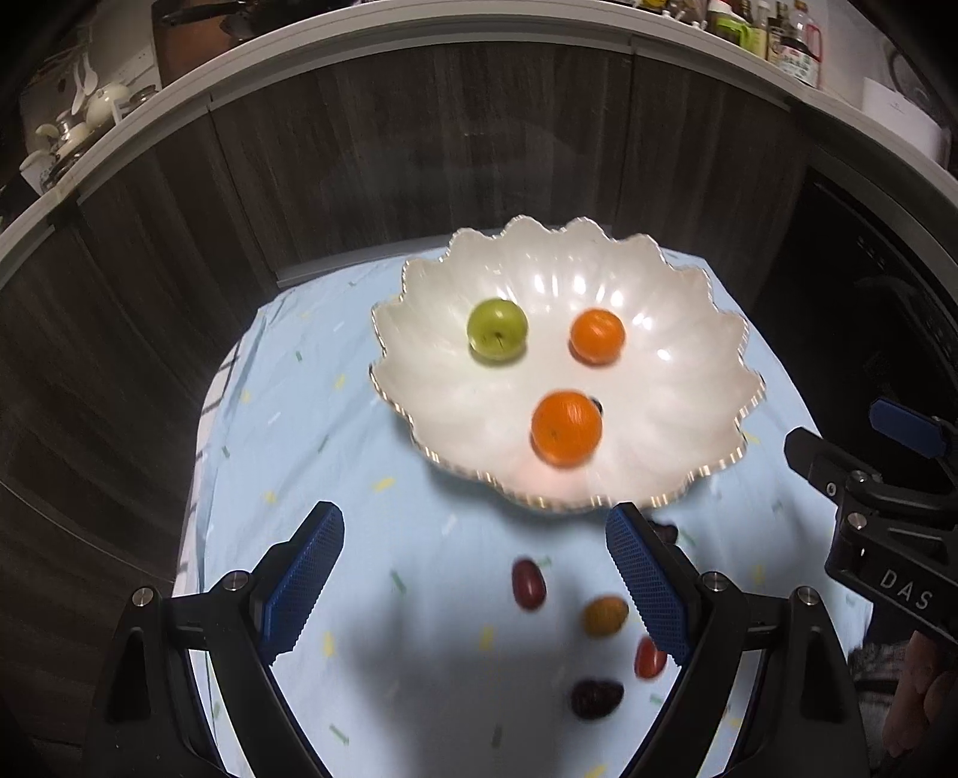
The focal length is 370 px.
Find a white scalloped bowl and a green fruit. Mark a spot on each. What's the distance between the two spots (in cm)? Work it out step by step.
White scalloped bowl: pixel (676, 395), depth ≈ 26.5 cm
Green fruit: pixel (497, 328), depth ≈ 27.2 cm
Difference across the image ≈ 15.4 cm
Depth difference = 27.2 − 26.5 = 0.7 cm
Straight-line distance = √(difference across the image² + depth difference²) = √(15.4² + 0.7²) = 15.4 cm
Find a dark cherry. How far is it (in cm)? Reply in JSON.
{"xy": [593, 698], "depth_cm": 14.3}
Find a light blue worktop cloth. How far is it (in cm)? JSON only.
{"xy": [417, 671], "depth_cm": 17.4}
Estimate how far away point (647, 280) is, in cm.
30.4
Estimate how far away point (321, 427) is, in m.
0.275
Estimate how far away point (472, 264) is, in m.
0.319
